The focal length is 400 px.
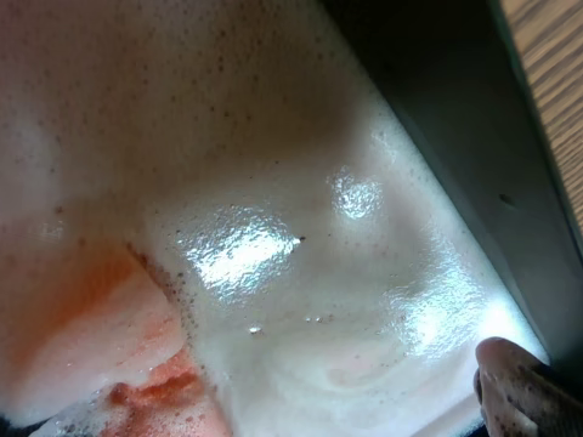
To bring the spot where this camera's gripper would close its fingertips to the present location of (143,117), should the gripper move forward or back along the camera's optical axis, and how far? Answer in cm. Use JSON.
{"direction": "back", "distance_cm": 2.1}

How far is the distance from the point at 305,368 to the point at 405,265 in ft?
0.142

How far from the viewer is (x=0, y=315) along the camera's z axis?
0.081m

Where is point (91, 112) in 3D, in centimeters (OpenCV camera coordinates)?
(-3.6, -1.9, 7.1)

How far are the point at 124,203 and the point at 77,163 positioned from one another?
12mm

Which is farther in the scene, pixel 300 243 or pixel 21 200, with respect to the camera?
pixel 300 243

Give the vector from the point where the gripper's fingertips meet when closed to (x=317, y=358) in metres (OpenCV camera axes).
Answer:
(0.009, 0.008, 0.023)

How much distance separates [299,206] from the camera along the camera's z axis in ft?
0.304

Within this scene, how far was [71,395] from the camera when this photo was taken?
82 millimetres

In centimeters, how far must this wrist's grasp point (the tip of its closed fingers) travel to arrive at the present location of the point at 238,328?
1.7

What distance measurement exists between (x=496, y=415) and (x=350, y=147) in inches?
2.70

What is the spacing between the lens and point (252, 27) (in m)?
0.072

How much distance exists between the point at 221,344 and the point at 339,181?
0.174 ft

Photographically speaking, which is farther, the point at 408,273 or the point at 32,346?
the point at 408,273

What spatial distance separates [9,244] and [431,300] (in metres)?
0.110

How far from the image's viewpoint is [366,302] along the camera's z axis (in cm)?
11.2

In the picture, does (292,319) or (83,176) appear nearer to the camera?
(83,176)

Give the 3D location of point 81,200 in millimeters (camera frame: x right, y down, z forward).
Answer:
(-42, -3, 77)

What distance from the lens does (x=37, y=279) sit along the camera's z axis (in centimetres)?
8.1

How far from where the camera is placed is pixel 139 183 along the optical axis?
0.080 meters

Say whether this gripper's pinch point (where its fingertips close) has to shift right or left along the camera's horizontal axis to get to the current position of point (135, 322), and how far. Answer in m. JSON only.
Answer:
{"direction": "left", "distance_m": 0.035}

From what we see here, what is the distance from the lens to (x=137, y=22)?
0.067m

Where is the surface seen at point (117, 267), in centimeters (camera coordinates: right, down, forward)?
(-3.8, 1.1, 8.5)

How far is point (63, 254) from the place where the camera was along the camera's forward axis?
0.264 ft

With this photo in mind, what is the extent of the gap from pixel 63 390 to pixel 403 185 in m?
0.088
